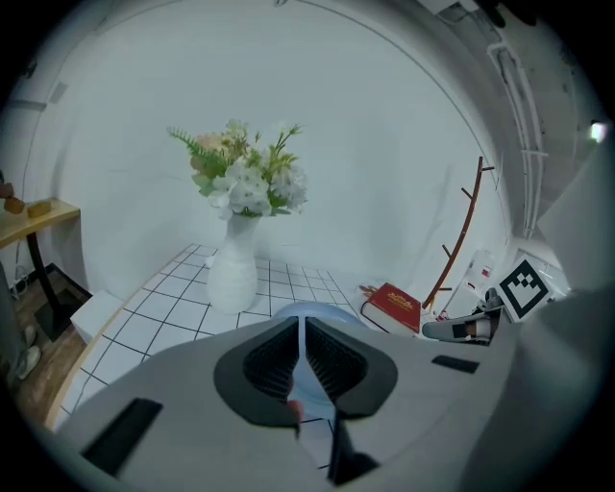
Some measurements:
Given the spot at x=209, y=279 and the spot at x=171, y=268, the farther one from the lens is the spot at x=171, y=268.
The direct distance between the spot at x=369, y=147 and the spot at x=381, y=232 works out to 39 cm.
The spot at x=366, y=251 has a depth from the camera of 66 cm.
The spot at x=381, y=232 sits 65 cm from the camera.
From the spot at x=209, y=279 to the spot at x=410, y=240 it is 92 cm.
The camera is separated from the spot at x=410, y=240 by 71 cm.
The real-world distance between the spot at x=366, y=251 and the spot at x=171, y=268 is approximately 75 cm.
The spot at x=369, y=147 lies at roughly 50 cm from the camera.
